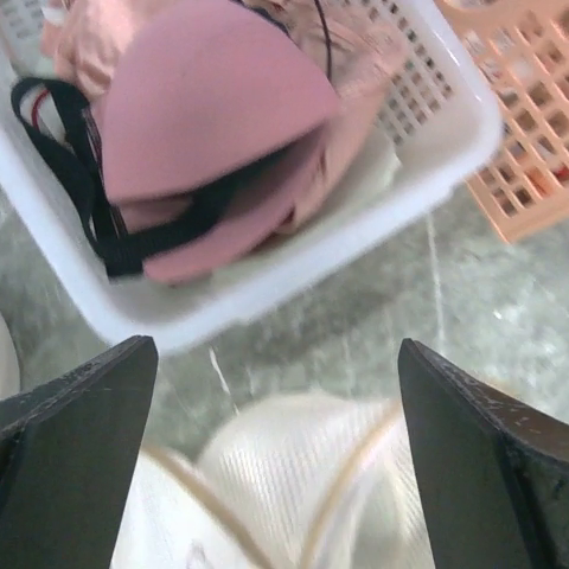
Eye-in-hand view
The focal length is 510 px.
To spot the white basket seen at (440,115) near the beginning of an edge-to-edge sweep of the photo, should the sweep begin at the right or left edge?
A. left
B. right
B.

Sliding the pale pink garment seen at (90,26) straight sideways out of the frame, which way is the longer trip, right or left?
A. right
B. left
A.

